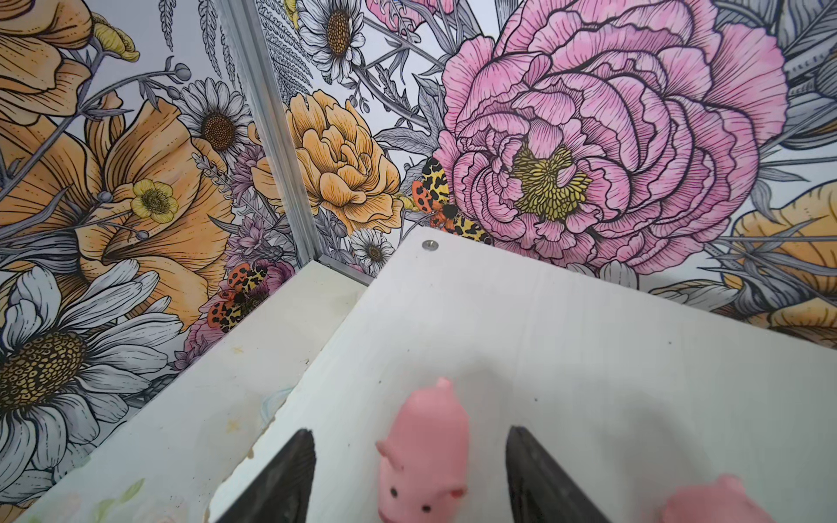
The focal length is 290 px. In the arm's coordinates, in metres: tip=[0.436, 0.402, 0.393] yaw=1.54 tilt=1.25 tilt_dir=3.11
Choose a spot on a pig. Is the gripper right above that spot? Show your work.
Pig: at (423, 456)
Going straight down, the gripper lands at: (407, 452)
Error right in the image ≈ 0.005 m
Error up in the image ≈ -0.001 m
Image right, in the arm's axes = (cos(yaw), sin(yaw)) = (cos(1.54), sin(1.54)) = (0.031, 1.000)
Image up, in the arm's axes = (-sin(yaw), cos(yaw)) = (-1.000, 0.031)
Move = error right * image right + error up * image up = 0.005 * (0.031, 1.000) + (-0.001) * (-1.000, 0.031) = (0.001, 0.005) m
Target = tip + move = (0.436, 0.402) + (0.001, 0.005) = (0.437, 0.407) m
Length of the move = sqrt(0.001^2 + 0.005^2) = 0.005 m
Lined up (within 0.02 m)? 0.005 < 0.02, so yes
